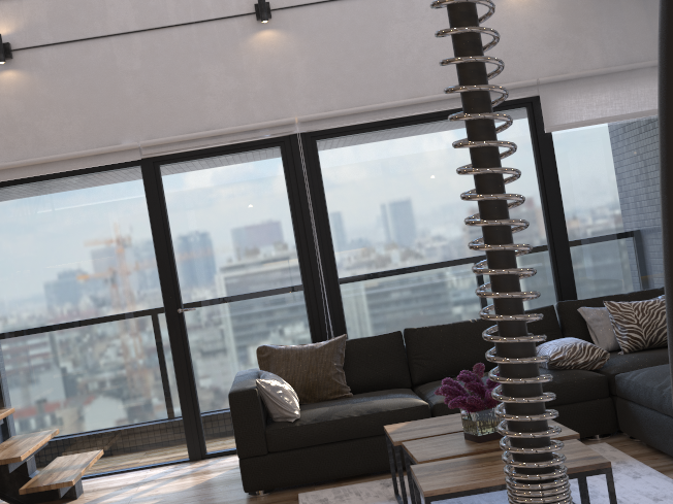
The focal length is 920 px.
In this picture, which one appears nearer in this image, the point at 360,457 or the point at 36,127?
the point at 360,457

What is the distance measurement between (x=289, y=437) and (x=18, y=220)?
253cm

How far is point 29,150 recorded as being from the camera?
19.6ft

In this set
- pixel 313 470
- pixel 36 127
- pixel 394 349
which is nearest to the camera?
pixel 313 470

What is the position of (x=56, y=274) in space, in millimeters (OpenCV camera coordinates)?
(-1867, 151, 6032)

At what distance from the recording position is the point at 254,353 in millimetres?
6118

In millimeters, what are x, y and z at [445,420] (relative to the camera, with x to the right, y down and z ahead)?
(513, 794, 4316)

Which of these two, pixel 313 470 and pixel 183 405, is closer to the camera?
pixel 313 470

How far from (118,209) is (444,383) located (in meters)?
3.07

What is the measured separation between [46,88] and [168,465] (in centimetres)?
262

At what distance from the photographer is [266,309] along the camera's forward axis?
613 cm

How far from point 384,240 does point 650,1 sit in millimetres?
2378

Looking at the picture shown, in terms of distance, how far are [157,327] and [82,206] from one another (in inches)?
37.3

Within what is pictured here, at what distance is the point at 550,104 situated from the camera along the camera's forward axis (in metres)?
6.17

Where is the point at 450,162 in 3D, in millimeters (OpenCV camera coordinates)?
(766, -603, 6217)

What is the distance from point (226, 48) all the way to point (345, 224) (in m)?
1.40

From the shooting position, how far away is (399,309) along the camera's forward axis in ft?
20.3

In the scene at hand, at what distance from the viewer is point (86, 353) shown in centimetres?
603

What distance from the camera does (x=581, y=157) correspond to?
627 centimetres

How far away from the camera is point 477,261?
245 inches

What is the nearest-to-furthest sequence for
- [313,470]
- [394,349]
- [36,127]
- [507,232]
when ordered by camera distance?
[507,232]
[313,470]
[394,349]
[36,127]

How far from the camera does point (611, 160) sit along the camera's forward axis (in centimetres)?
628

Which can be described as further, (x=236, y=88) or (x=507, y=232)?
(x=236, y=88)
